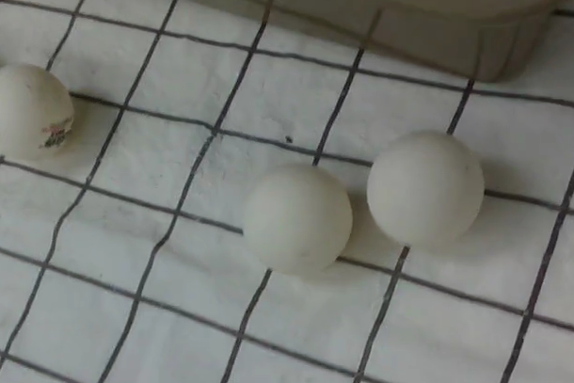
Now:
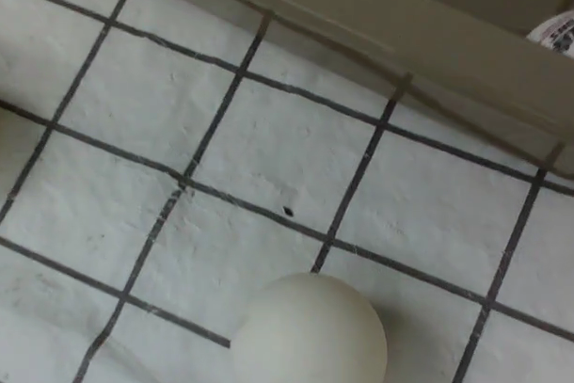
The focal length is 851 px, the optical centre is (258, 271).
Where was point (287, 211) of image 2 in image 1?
[288, 139]
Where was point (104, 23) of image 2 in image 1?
[156, 33]
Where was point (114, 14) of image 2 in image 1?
[162, 26]
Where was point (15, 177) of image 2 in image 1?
[101, 146]
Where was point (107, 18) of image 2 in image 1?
[158, 29]
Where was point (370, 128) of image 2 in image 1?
[345, 73]
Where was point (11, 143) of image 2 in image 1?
[97, 124]
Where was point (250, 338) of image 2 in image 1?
[249, 216]
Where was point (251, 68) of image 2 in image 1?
[259, 46]
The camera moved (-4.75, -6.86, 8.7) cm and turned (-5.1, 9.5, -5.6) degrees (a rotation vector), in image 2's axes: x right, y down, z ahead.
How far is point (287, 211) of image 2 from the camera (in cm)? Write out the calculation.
In image 1: (288, 139)
Lens distortion: small
With the camera's turn undone = (288, 139) rotated by (5.1, -9.5, 5.6) degrees = (163, 56)
Parallax in y = 56 - 211 = -155 px
Pixels from centre = 56 - 271 = -215 px
Depth = (focal length * move down - pixels from centre * move ahead) / parallax = (851 * (-6.86) - (-215) * 8.7) / (-155) = (-5837.86 - (-1870.5)) / (-155) = -3967.36 / (-155) = 25.6 cm
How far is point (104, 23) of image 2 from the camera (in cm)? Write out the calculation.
In image 1: (156, 33)
Lens distortion: small
With the camera's turn undone = (156, 33) rotated by (5.1, -9.5, 5.6) degrees = (33, -77)
Parallax in y = -77 - 23 = -100 px
Pixels from centre = -77 - 271 = -348 px
Depth = (focal length * move down - pixels from centre * move ahead) / parallax = (851 * (-6.86) - (-348) * 8.7) / (-100) = (-5837.86 - (-3027.6)) / (-100) = -2810.26 / (-100) = 28.1 cm
